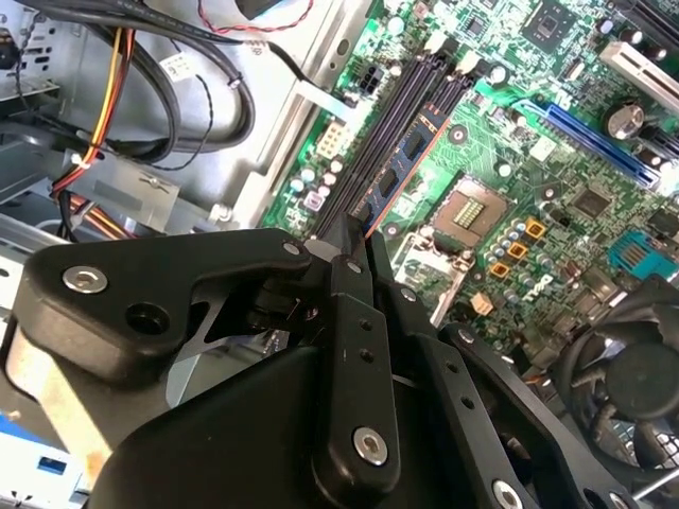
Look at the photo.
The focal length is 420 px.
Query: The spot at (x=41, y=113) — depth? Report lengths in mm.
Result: Roughly 234mm from the viewpoint.
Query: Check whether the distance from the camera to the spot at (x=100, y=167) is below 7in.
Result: nope
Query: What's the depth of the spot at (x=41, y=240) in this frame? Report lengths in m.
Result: It's 0.189m away.
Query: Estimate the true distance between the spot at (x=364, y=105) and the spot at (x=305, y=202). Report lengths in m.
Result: I get 0.070m.
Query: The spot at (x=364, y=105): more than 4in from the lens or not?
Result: yep
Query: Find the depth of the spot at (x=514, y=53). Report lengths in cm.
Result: Roughly 23.5cm from the viewpoint.
